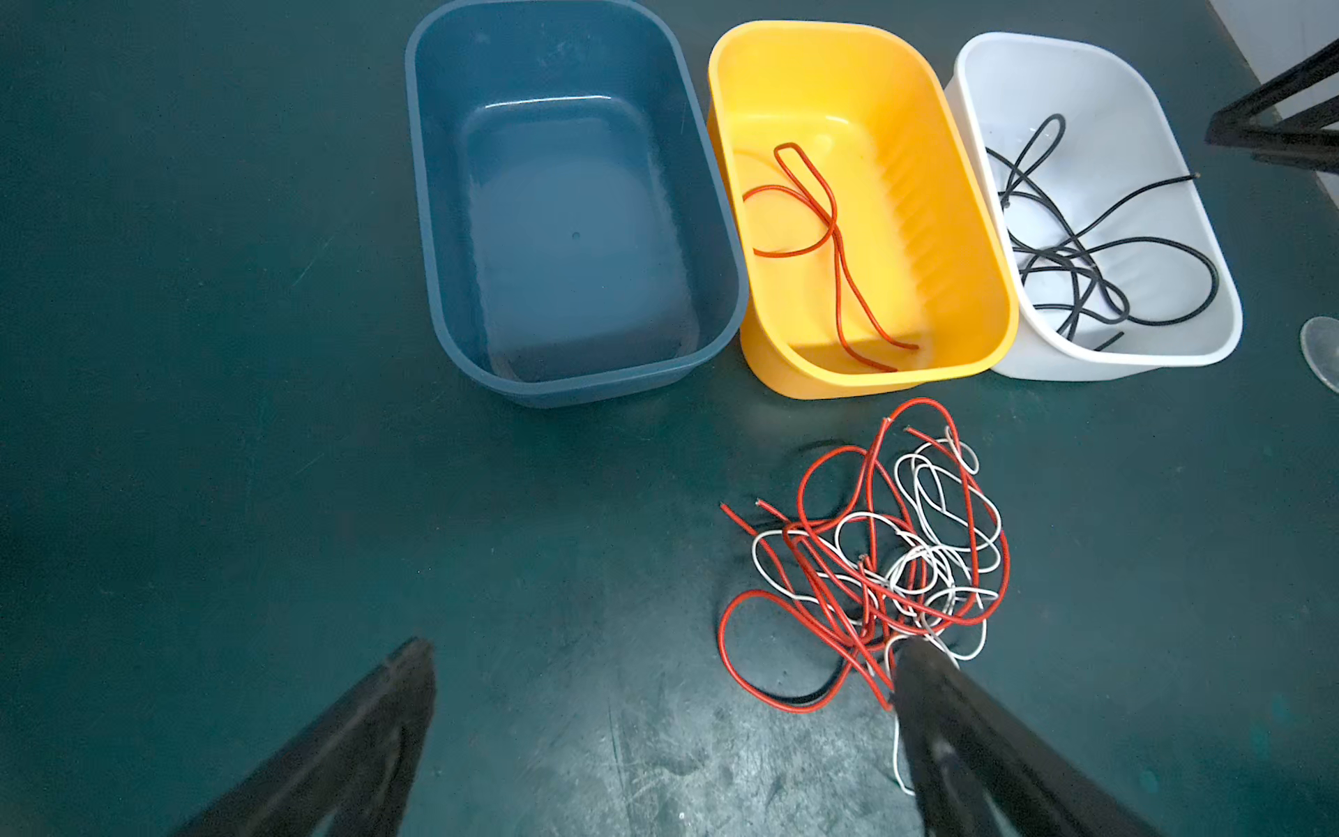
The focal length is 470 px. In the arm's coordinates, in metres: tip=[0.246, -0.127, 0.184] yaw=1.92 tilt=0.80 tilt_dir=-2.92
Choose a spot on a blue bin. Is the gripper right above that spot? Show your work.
Blue bin: at (588, 280)
Spot straight below the gripper: (620, 610)
Offset right in the image ≈ -0.026 m
Offset up in the image ≈ 0.191 m
Image right, in the arm's axes = (cos(yaw), sin(yaw)) = (cos(1.92), sin(1.92)) = (-0.342, 0.940)
Image up, in the arm's axes = (-sin(yaw), cos(yaw)) = (-0.940, -0.342)
Move = offset right × image right + offset up × image up = -0.026 × (-0.342, 0.940) + 0.191 × (-0.940, -0.342) = (-0.171, -0.090) m
Target = tip + move = (0.246, -0.127) + (-0.171, -0.090) = (0.075, -0.217) m
Distance to move = √((-0.171)² + (-0.090)²) = 0.193 m
Lined up (within 0.02 m)? 0.193 ≥ 0.02, so no
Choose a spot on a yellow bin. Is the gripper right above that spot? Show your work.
Yellow bin: at (834, 88)
Spot straight below the gripper: (620, 610)
Offset right in the image ≈ 0.150 m
Offset up in the image ≈ 0.344 m
Image right, in the arm's axes = (cos(yaw), sin(yaw)) = (cos(1.92), sin(1.92)) = (-0.342, 0.940)
Image up, in the arm's axes = (-sin(yaw), cos(yaw)) = (-0.940, -0.342)
Move = offset right × image right + offset up × image up = 0.150 × (-0.342, 0.940) + 0.344 × (-0.940, -0.342) = (-0.375, 0.023) m
Target = tip + move = (0.246, -0.127) + (-0.375, 0.023) = (-0.129, -0.104) m
Distance to move = √((-0.375)² + 0.023²) = 0.376 m
Lined up (within 0.02 m)? 0.376 ≥ 0.02, so no
